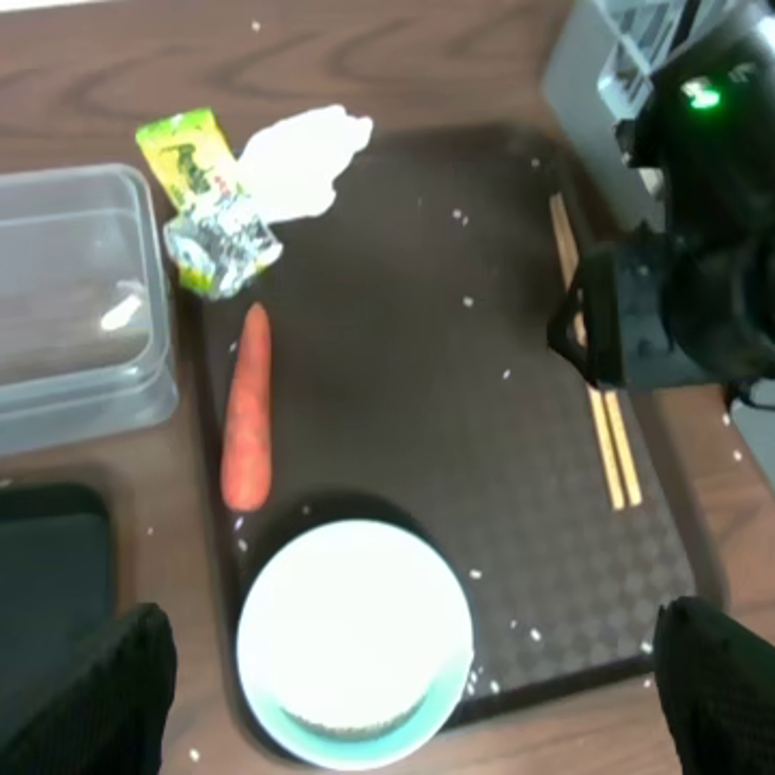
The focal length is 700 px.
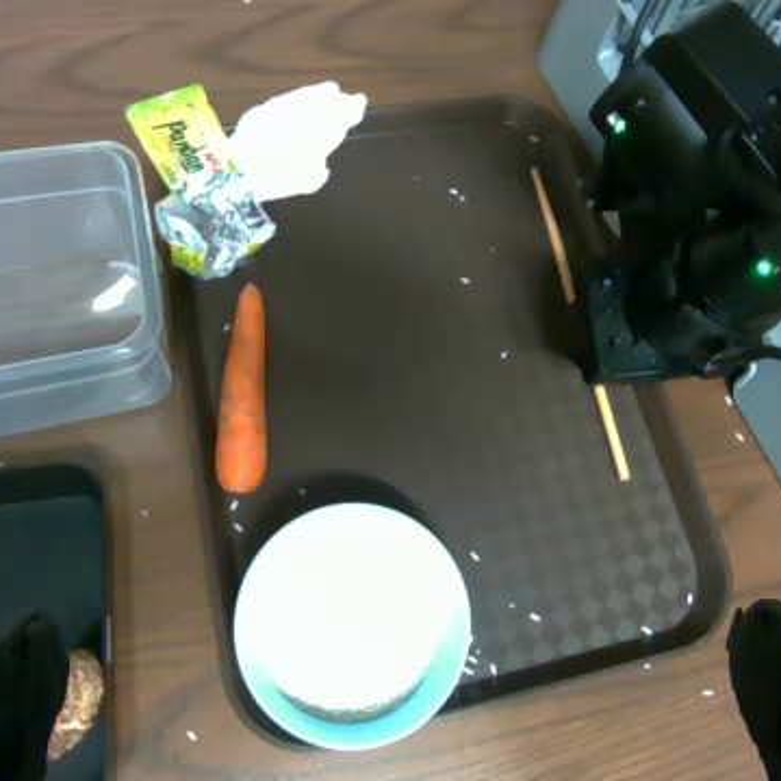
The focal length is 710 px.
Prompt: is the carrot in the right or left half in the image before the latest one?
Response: left

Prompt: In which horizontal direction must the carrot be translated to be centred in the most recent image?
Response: right

